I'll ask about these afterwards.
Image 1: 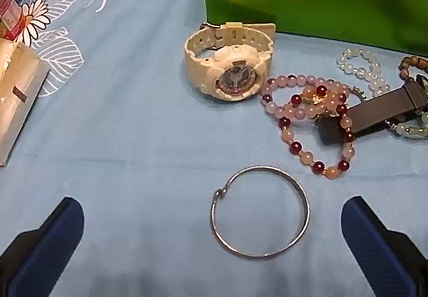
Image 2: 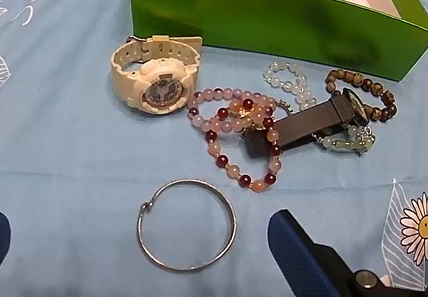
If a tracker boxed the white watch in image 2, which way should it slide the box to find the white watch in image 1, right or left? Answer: Right
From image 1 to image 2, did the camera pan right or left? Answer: Right
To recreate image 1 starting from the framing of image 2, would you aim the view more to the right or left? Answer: Left
